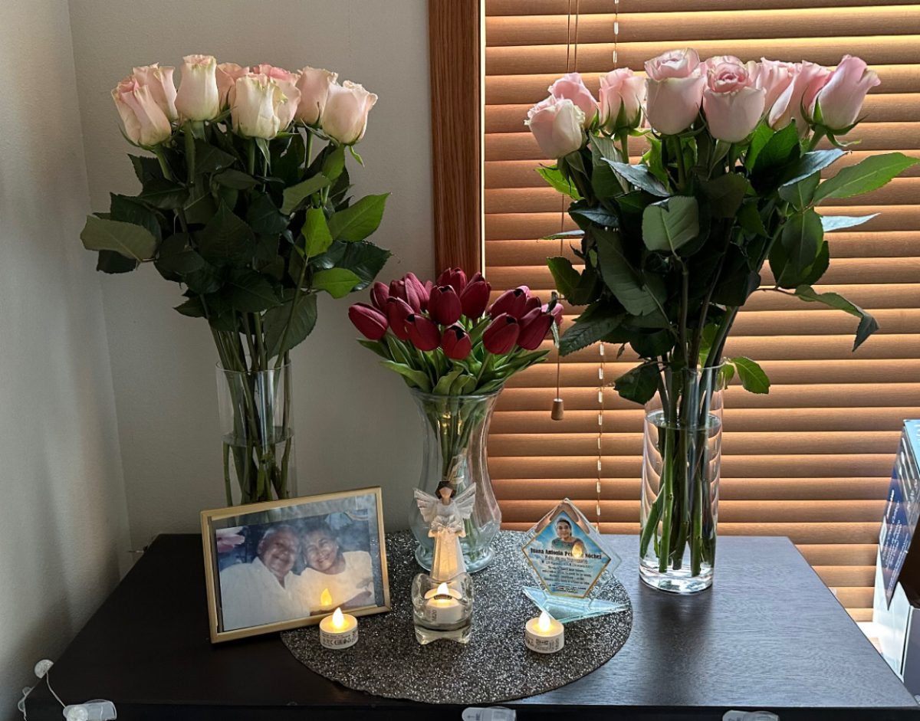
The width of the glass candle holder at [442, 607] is six centimetres.
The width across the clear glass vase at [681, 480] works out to eight centimetres.
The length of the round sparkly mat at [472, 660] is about thirty-five centimetres.
